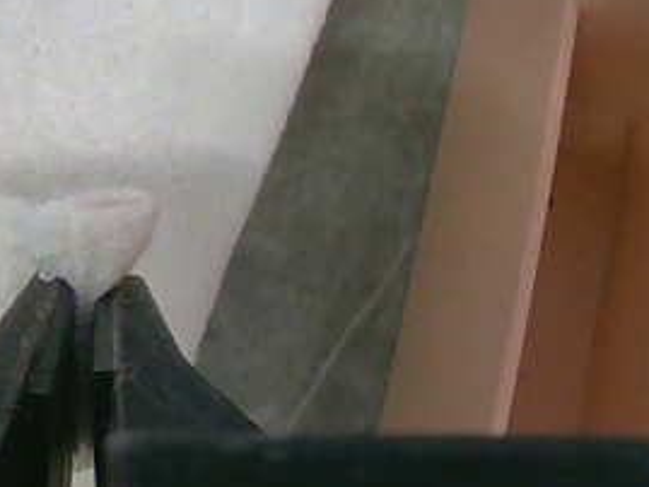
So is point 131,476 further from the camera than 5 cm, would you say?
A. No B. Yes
A.
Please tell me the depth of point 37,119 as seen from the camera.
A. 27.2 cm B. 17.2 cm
B.
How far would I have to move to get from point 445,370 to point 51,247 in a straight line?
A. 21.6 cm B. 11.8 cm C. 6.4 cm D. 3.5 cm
C.
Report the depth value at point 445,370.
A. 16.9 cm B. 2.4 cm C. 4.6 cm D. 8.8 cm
A.
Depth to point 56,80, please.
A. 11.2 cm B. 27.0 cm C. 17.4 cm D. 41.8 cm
C.
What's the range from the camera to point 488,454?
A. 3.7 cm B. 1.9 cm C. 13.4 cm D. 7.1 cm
A.
